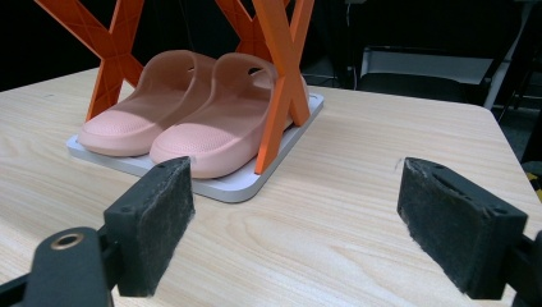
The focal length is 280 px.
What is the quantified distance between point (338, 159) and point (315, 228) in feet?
0.334

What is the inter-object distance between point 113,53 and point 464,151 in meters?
0.423

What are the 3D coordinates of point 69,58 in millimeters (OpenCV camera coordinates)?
(-756, -357, 1037)

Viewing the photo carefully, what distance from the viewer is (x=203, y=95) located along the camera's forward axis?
34.3 cm

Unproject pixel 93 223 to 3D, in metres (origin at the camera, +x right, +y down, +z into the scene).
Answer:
(-0.139, 0.055, 0.217)

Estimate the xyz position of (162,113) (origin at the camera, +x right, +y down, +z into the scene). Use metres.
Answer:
(-0.119, -0.044, 0.307)

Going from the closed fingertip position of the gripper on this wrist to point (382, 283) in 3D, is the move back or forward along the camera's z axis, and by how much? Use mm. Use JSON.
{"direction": "forward", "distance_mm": 55}

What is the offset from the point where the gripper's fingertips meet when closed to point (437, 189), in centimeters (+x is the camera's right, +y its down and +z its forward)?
(3.7, 0.4, -3.6)

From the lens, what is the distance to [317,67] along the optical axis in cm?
245.2

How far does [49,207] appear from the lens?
235 millimetres

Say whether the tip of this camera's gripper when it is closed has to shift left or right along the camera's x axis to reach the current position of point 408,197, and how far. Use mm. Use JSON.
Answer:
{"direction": "right", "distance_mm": 36}

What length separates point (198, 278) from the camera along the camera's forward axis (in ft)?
0.569

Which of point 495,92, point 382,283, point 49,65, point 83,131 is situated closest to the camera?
point 382,283

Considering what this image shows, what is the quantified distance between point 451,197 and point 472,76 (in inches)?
74.98

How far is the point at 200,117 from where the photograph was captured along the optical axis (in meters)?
0.285

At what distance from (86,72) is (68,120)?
0.307 meters

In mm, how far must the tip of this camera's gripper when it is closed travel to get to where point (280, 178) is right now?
151

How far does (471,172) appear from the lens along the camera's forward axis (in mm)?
263

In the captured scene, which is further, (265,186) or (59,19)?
(59,19)

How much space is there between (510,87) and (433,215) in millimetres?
2134

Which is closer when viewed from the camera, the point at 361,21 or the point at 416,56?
the point at 361,21

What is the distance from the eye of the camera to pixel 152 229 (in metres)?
0.069

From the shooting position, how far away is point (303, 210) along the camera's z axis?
8.83 inches

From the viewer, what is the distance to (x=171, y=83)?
1.229 ft

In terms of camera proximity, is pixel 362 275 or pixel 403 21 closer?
pixel 362 275

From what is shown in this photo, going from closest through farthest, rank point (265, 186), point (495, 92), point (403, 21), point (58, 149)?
1. point (265, 186)
2. point (58, 149)
3. point (403, 21)
4. point (495, 92)

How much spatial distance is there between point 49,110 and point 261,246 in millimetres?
438
